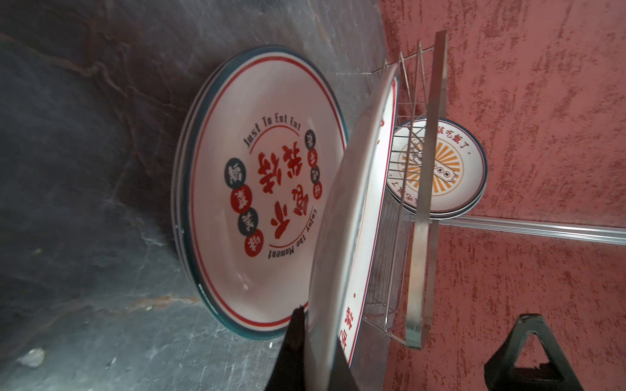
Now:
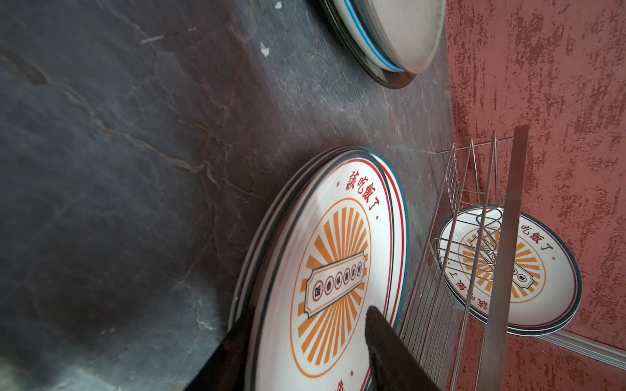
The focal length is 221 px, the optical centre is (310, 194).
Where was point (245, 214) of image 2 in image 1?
[168, 127]
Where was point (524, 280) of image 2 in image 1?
[448, 175]
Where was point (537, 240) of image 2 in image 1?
[457, 141]
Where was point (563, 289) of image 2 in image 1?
[475, 176]
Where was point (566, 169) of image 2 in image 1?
[479, 76]
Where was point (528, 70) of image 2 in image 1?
out of view
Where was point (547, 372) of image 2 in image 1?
[470, 249]
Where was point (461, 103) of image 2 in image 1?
[391, 19]
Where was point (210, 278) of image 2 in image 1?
[145, 195]
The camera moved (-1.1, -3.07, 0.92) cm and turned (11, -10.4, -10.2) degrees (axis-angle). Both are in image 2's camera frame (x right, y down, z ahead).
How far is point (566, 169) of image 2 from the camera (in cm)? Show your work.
In image 1: (479, 76)
Lens distortion: small, but non-square pixels can throw off triangulation
Depth by eye ~ 41.1 cm
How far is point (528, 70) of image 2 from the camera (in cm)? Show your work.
In image 1: out of view, so can't triangulate
Depth by eye ~ 36.5 cm
